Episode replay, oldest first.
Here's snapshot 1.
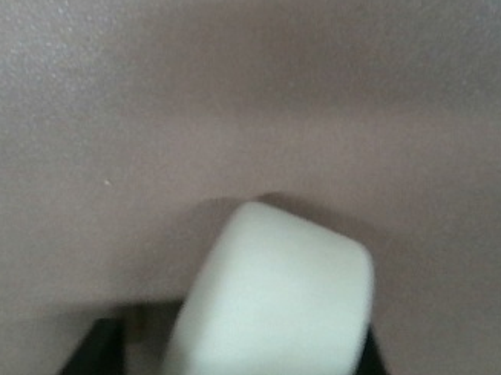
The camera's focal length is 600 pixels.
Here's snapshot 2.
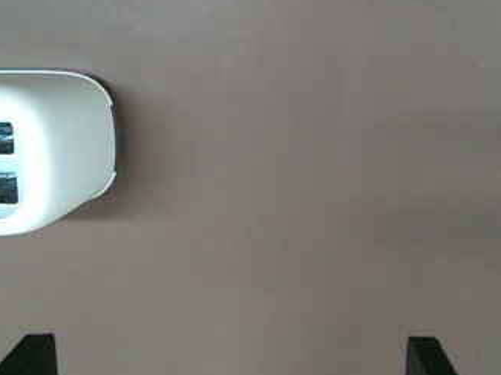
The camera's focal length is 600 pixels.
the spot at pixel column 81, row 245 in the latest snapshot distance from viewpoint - 664 millimetres.
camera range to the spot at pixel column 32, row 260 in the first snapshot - 152 millimetres.
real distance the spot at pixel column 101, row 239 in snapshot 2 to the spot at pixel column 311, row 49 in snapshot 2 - 305 millimetres.
